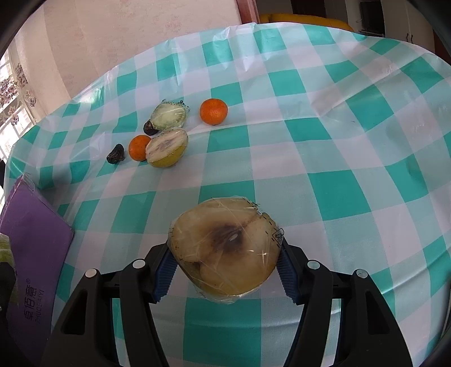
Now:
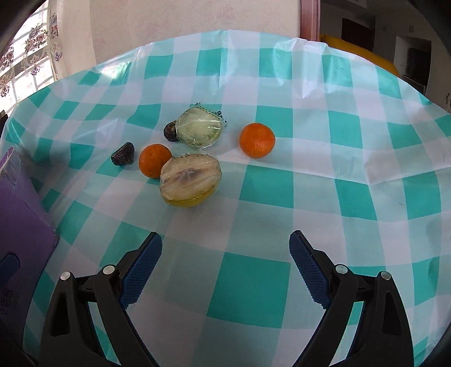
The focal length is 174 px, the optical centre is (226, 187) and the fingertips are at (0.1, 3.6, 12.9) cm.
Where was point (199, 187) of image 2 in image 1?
[173, 147]
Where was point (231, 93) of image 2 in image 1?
[189, 85]
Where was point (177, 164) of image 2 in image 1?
[156, 141]
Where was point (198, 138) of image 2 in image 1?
[169, 123]
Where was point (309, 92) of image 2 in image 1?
[250, 65]
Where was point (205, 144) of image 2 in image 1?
[176, 126]
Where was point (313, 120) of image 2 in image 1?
[257, 84]
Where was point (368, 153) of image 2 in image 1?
[312, 94]
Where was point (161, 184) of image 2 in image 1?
[147, 157]
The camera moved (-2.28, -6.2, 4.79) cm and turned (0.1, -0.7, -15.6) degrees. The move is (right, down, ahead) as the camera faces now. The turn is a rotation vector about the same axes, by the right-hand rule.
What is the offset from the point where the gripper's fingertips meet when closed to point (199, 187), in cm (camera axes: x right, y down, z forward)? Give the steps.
Match in image 1: (173, 147)
Lens distortion: too large to triangulate
Depth by eye: about 15.1 cm
Right of the camera = (x - centre x) * depth / focal length = (199 - 226) * 15.1 / 174 = -2.3 cm
Down from the camera = (y - centre y) * depth / focal length = (187 - 187) * 15.1 / 174 = 0.0 cm
Offset = (right, down, depth) - fingertips = (-2.3, 0.0, 15.1) - (0.1, 3.6, 12.9) = (-2.4, -3.6, 2.2) cm
Between the fingers? no
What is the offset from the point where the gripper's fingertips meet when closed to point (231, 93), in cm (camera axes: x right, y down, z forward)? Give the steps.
Match in image 1: (189, 85)
Lens distortion: too large to triangulate
Depth by eye: about 26.0 cm
Right of the camera: about 0.9 cm
Down from the camera: about -15.7 cm
Offset = (right, down, depth) - fingertips = (0.9, -15.7, 26.0) - (0.1, 3.6, 12.9) = (0.8, -19.3, 13.1) cm
Between the fingers? no
